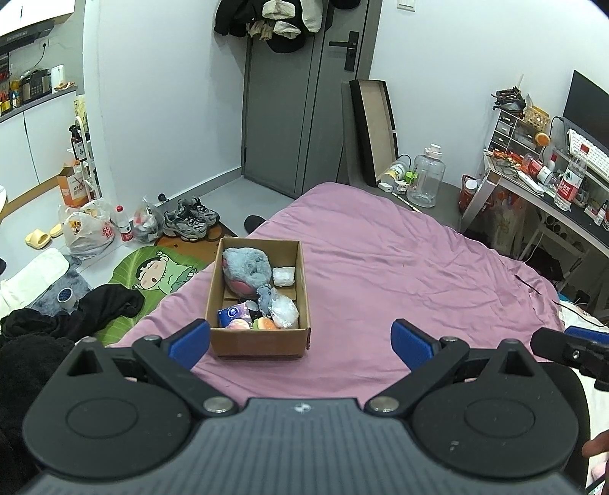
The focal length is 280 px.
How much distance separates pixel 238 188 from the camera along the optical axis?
1.716 m

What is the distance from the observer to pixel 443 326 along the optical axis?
1.589 feet

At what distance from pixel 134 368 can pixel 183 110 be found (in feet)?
4.843

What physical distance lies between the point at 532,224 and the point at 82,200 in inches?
90.18

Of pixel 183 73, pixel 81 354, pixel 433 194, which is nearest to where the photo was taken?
pixel 81 354

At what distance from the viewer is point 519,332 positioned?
48.2cm

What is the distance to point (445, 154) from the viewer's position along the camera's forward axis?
1078 millimetres

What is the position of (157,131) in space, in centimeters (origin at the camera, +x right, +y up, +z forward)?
(-69.9, 59.5, 115.8)

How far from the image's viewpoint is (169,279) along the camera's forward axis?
3.556ft

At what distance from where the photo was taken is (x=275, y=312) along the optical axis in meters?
0.447

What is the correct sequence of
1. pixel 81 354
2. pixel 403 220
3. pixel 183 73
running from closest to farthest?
1. pixel 81 354
2. pixel 403 220
3. pixel 183 73

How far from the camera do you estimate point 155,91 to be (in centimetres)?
103.2

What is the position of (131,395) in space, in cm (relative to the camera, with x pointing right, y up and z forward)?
(-4.3, -3.5, 5.6)

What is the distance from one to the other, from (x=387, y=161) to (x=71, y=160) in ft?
5.775

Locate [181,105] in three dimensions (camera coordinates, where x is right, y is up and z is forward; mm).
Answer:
(-603, 746, 1194)

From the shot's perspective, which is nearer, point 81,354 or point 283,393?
point 81,354

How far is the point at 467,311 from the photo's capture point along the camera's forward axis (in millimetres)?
519

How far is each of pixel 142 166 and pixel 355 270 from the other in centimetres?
115.3

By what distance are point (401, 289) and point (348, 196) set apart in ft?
1.197

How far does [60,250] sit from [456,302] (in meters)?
1.685

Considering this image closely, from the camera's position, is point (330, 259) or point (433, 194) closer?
point (330, 259)

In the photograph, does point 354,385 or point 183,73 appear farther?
point 183,73

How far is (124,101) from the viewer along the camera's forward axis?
36.35 inches
